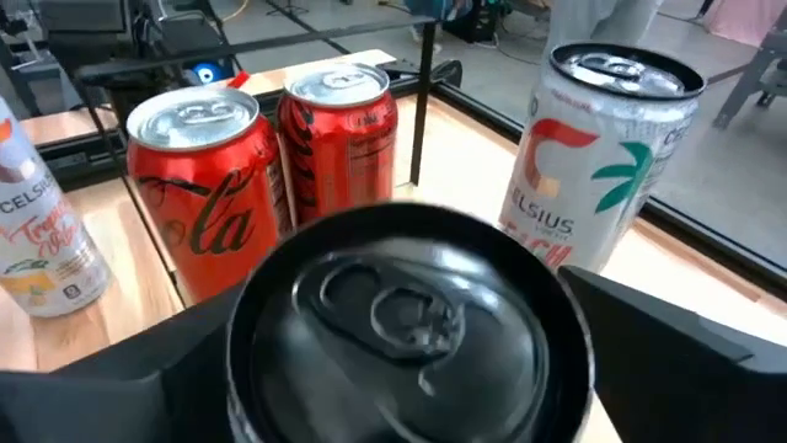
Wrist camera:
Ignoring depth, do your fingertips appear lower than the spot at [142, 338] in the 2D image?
No.
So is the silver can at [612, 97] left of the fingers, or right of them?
Right.
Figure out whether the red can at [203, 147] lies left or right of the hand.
Left.
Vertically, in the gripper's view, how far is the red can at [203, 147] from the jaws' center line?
0.027 m up.
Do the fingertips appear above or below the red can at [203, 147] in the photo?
Below.
